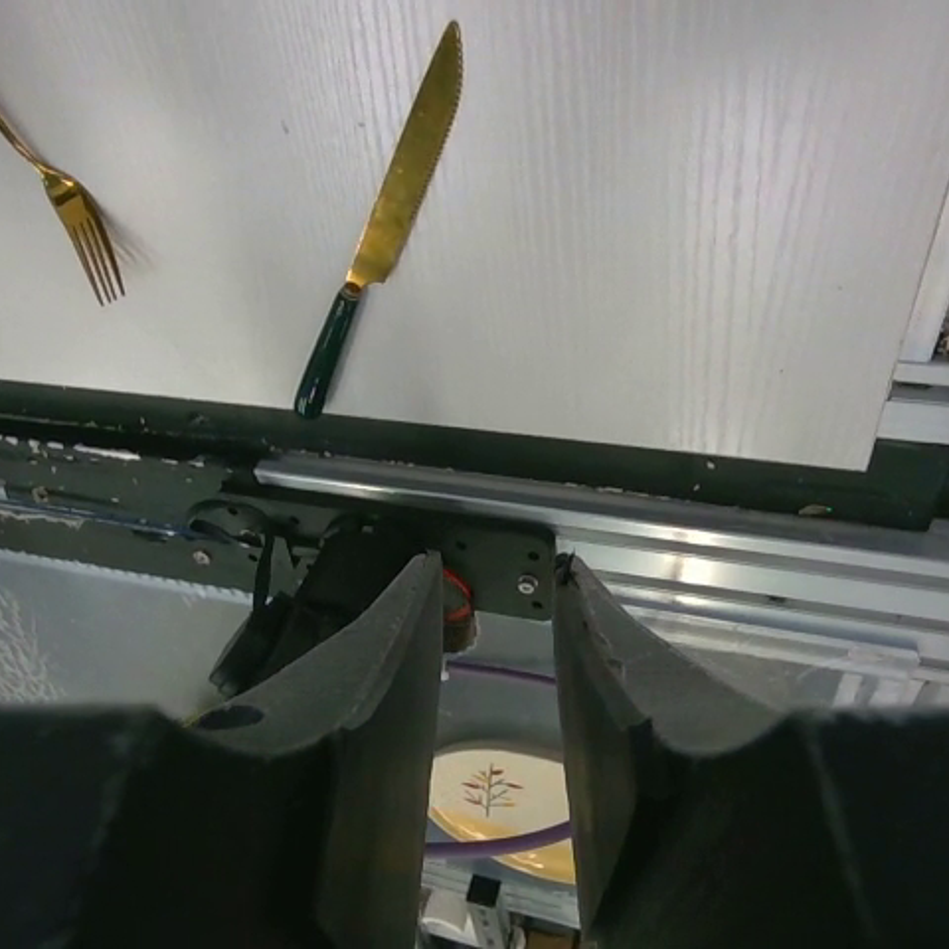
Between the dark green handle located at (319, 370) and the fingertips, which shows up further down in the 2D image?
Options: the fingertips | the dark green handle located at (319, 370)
the fingertips
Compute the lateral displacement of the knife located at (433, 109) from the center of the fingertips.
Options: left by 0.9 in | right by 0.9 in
left by 0.9 in
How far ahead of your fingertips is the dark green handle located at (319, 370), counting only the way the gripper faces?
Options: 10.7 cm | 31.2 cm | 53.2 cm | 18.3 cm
18.3 cm
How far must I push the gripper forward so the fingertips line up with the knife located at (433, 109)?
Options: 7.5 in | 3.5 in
7.5 in
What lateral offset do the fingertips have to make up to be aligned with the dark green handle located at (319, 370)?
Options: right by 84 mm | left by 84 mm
left by 84 mm
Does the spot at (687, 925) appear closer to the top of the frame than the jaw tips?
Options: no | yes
no
